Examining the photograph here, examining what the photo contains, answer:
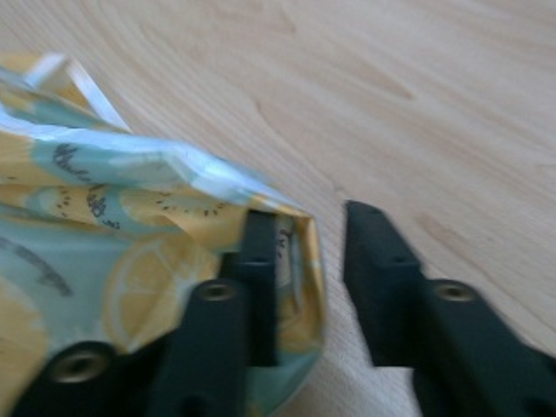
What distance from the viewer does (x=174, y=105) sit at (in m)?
0.180

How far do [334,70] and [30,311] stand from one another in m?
0.166

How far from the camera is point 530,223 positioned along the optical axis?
0.155m

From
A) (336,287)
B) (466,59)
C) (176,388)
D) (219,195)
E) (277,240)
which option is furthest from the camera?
(466,59)

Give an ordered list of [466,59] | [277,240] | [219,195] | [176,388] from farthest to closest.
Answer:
[466,59] → [219,195] → [277,240] → [176,388]

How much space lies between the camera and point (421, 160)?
0.549ft

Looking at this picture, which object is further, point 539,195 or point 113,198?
point 539,195

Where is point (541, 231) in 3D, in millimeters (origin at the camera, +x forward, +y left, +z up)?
(153, -108, -10)

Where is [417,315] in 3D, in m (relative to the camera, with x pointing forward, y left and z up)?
(0.073, -0.027, -0.021)

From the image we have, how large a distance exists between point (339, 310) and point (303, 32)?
0.145 m

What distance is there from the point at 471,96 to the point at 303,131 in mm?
85

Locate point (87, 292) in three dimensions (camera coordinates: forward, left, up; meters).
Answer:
(0.137, 0.069, -0.031)

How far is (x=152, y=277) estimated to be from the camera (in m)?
0.139

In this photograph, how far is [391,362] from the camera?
0.080 meters

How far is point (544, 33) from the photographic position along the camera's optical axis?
0.201 m

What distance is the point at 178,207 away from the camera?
0.420 feet

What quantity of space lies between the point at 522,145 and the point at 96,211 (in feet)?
0.602

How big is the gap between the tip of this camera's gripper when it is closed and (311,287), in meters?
0.017

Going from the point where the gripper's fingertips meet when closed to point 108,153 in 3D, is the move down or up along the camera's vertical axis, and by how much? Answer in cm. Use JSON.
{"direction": "up", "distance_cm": 2.4}

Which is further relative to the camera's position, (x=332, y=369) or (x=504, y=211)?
(x=504, y=211)

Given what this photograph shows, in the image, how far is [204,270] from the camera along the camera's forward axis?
13.6cm

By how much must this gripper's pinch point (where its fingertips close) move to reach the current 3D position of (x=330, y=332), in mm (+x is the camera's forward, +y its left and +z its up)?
(25, -10, -39)

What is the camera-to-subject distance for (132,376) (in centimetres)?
6.1

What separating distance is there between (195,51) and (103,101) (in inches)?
2.08

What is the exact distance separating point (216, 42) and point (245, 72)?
26 millimetres

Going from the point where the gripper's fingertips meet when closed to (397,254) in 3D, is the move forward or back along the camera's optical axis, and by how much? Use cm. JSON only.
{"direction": "back", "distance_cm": 3.4}

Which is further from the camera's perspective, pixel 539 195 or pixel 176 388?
pixel 539 195
